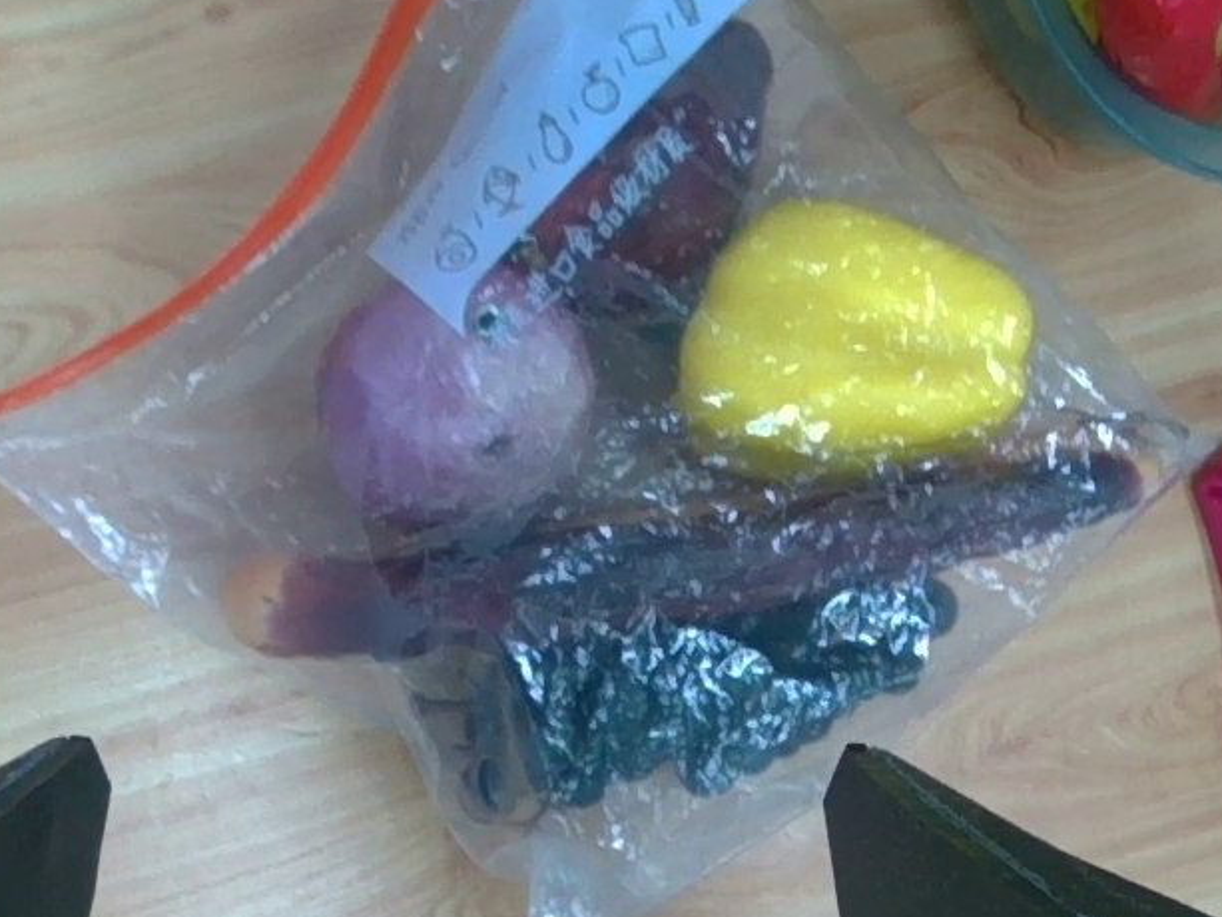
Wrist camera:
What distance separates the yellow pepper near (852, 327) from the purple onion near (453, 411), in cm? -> That's roughly 10.4 cm.
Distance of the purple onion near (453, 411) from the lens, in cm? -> The depth is 32.8 cm.
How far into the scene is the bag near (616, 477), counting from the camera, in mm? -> The camera is 334 mm from the bag near (616, 477).
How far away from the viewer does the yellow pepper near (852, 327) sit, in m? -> The depth is 0.329 m.
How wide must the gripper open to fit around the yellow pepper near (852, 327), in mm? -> 88 mm wide.
